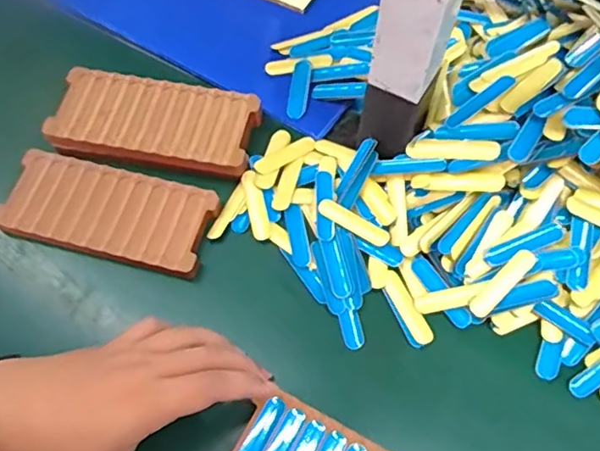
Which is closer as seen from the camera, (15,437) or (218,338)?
(15,437)

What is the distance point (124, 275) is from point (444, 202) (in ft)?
0.86

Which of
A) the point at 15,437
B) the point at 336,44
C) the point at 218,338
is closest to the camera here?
the point at 15,437

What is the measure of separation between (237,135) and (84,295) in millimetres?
180

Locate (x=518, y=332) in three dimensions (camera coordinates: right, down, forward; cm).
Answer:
(16.3, 8.0, 42.0)

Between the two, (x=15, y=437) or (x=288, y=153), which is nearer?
(x=15, y=437)

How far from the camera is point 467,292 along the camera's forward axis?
16.74 inches

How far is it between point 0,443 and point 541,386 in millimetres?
358

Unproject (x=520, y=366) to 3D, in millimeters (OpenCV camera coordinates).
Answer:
(162, 104, 413)

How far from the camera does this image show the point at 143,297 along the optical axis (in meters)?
0.45

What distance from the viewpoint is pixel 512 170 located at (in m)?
0.44

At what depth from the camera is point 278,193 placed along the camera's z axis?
0.47 meters

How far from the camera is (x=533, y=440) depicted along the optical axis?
398 millimetres

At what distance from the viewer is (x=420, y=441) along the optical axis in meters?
0.41

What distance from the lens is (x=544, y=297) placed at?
1.367 ft

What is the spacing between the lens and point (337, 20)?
576 millimetres

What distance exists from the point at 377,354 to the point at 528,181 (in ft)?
0.58

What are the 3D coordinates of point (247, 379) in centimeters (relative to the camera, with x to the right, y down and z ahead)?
(-3.4, 10.0, 36.3)

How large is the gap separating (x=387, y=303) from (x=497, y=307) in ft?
0.27

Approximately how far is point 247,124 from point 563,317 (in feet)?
0.97

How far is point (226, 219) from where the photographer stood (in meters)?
0.47

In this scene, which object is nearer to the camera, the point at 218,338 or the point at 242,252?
the point at 218,338

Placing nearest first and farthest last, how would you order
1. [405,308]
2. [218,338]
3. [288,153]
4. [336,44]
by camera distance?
[218,338] < [405,308] < [288,153] < [336,44]
